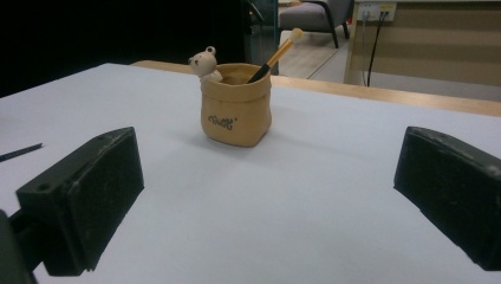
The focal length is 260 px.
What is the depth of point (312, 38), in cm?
365.0
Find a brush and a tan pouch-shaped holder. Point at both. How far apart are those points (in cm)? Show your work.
Brush: at (297, 33), depth: about 26.0 cm
Tan pouch-shaped holder: at (235, 118), depth: about 27.6 cm
Offset in the image plane: about 10.6 cm
Depth offset = 27.6 - 26.0 = 1.6 cm
Straight-line distance = sqrt(offset in the image plane^2 + depth offset^2) = sqrt(10.6^2 + 1.6^2) = 10.7 cm
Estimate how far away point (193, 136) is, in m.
0.33
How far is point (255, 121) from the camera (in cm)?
28.2
